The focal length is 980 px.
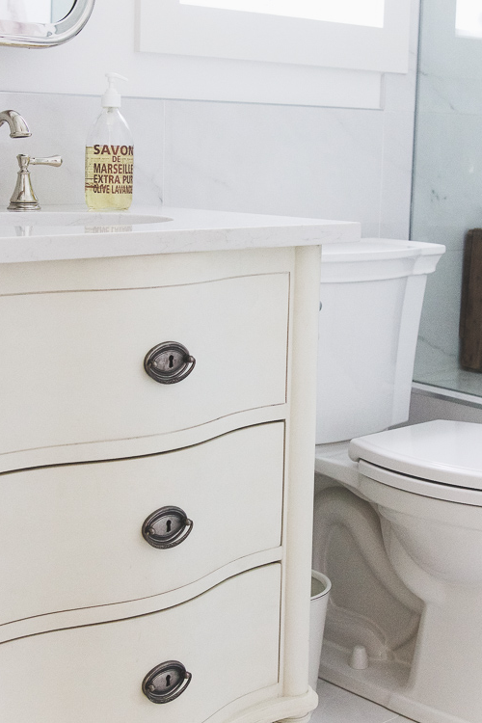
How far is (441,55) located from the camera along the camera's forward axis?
2.04m

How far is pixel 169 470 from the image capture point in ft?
3.72

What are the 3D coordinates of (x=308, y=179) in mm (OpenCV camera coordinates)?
(130, -349, 1890)

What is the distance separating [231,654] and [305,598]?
13 cm

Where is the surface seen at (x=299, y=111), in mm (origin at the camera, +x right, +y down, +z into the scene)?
(109, -468, 1844)

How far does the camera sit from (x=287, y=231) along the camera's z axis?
1.17 metres

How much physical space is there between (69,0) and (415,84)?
0.86m

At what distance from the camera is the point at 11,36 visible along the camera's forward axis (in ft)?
4.62

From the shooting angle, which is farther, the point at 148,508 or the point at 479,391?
the point at 479,391

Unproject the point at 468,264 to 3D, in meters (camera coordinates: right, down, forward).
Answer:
(0.48, -0.21, 2.09)

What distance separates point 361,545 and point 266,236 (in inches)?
32.0

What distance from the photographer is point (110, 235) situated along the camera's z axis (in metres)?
1.01

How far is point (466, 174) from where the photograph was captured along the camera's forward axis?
2.05 meters

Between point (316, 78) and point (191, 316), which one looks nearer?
point (191, 316)

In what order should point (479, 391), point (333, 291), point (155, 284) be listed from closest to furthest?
point (155, 284) < point (333, 291) < point (479, 391)

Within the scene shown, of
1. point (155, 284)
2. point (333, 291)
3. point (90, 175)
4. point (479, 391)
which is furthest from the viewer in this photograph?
point (479, 391)

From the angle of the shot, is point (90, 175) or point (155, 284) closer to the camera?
point (155, 284)

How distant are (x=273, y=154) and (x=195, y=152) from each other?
0.18m

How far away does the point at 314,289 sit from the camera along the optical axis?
126 centimetres

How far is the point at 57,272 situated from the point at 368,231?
113cm

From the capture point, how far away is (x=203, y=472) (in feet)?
3.86

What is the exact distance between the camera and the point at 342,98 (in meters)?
1.92

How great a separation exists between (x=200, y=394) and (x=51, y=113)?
0.61m
